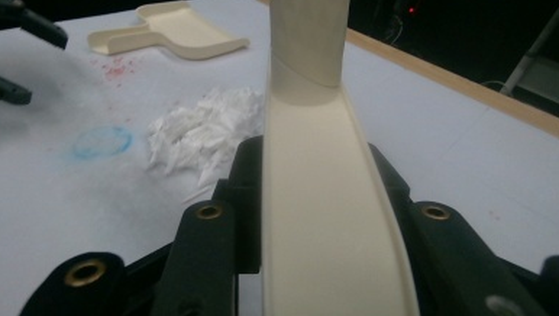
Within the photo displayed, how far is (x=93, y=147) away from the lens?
0.910 feet

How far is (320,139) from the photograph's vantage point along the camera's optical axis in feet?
0.295

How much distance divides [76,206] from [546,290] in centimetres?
26.5

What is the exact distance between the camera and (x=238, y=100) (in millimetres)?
345

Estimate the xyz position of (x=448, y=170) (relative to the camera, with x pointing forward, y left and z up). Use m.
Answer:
(0.302, -0.162, -0.012)

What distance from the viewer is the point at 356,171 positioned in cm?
8.2

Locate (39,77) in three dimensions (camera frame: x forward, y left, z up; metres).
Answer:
(0.348, 0.269, 0.090)

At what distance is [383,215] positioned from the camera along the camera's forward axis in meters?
0.073

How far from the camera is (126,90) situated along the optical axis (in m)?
0.346

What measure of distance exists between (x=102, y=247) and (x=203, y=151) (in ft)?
0.351

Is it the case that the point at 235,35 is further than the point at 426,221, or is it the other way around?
the point at 235,35

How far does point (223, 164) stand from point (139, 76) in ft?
0.599

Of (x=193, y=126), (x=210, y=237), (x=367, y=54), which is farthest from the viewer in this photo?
(x=367, y=54)

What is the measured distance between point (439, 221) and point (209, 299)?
5.1 centimetres

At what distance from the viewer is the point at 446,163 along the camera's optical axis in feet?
1.016

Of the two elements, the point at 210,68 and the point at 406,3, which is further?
the point at 406,3

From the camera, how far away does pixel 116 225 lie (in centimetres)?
22.3

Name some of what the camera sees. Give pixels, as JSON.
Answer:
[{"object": "cream dustpan", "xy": [171, 28]}]
